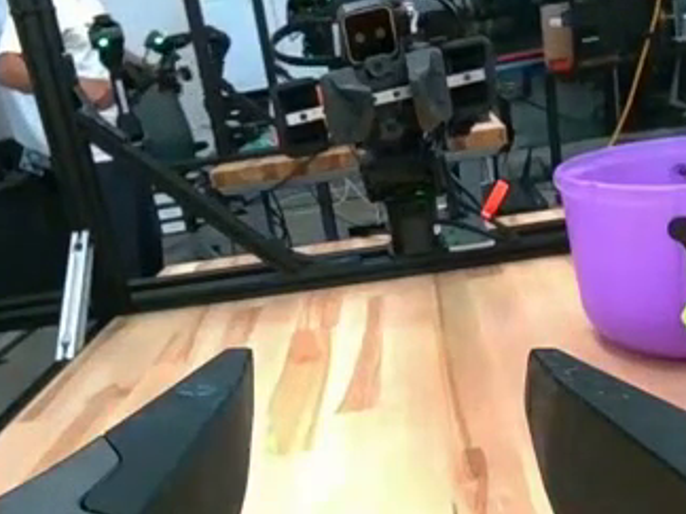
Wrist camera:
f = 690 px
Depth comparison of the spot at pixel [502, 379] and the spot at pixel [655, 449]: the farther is the spot at pixel [502, 379].
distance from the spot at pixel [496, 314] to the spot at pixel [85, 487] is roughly 585mm
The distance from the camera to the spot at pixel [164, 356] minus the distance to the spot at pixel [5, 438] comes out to 115mm.
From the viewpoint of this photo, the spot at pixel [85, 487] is 62mm away.
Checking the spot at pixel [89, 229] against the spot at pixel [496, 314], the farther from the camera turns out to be the spot at pixel [89, 229].
